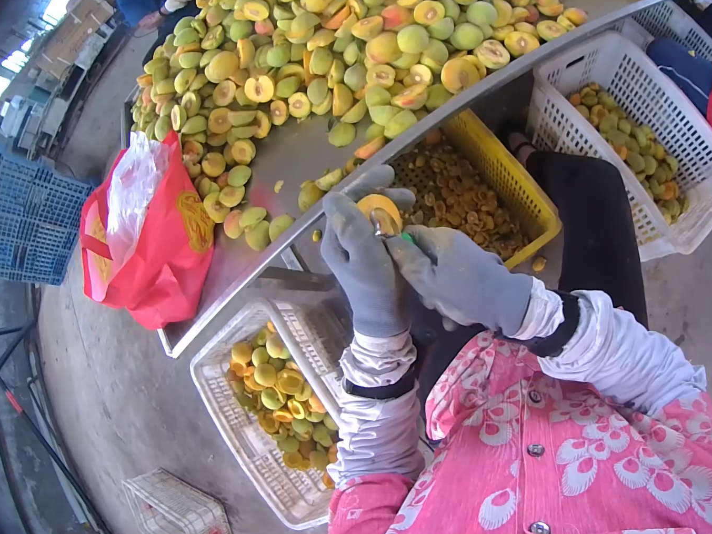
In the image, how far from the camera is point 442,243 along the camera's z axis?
0.256 meters

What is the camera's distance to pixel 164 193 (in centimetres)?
45.0

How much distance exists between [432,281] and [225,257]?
0.519 meters

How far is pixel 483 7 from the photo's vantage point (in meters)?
0.422

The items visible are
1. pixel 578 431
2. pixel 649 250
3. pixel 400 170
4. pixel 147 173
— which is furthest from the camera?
pixel 400 170

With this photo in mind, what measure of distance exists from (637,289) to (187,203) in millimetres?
782

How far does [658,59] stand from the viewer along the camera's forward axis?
16.23 inches

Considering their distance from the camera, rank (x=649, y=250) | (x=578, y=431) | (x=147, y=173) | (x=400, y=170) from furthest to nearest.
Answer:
(x=400, y=170)
(x=649, y=250)
(x=147, y=173)
(x=578, y=431)

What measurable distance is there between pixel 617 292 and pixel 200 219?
70.8 cm

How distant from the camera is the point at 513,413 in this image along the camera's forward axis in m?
0.275

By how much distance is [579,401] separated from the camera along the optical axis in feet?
0.854

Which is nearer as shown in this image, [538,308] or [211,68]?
[538,308]

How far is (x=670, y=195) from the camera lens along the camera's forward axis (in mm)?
568

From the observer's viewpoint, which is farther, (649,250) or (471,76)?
(649,250)

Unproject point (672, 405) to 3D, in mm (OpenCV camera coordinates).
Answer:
(252, 116, 150)

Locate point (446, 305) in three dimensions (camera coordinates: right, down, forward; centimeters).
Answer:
(7.3, 3.1, 25.4)

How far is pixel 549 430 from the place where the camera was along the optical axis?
0.222 meters

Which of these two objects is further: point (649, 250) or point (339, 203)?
point (649, 250)

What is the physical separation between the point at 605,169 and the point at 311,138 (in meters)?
0.517

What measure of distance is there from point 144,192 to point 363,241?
36.7 centimetres

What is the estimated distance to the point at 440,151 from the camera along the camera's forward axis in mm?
893

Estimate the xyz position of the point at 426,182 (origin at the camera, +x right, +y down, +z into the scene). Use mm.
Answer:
(197, -246, 899)

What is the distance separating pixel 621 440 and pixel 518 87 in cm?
101.2
